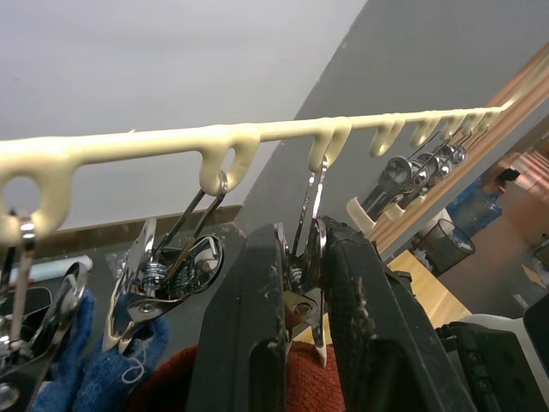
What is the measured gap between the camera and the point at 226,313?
0.065m

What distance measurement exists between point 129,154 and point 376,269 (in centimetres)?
5.8

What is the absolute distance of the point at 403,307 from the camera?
6.7cm

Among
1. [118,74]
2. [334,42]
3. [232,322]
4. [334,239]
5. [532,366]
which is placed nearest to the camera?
[232,322]

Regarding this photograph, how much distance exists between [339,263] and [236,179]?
0.037m

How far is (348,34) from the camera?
0.911m

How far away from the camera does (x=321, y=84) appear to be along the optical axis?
97.8 centimetres

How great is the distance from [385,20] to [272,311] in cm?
96.0

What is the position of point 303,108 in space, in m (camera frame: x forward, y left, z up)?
(1.026, -0.092, 0.276)

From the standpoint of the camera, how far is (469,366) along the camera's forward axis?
0.146 m

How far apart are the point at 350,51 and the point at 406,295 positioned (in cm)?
96.0

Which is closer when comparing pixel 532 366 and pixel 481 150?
pixel 532 366

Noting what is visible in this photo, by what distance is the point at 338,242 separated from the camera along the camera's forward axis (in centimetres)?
8.4

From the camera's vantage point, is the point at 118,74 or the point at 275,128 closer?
the point at 275,128

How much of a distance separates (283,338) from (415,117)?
0.093 metres

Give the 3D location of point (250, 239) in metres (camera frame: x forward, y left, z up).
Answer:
(0.087, 0.006, -0.010)

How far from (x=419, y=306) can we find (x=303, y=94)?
991mm

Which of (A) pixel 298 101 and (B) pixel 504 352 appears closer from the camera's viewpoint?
(B) pixel 504 352

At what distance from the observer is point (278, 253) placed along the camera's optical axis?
0.080 metres

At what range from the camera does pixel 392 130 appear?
4.57 inches

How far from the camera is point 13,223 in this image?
69 mm

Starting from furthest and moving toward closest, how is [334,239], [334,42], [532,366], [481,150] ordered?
[334,42] > [481,150] > [532,366] > [334,239]

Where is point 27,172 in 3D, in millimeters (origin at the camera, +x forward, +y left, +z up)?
(62, 45, 5)
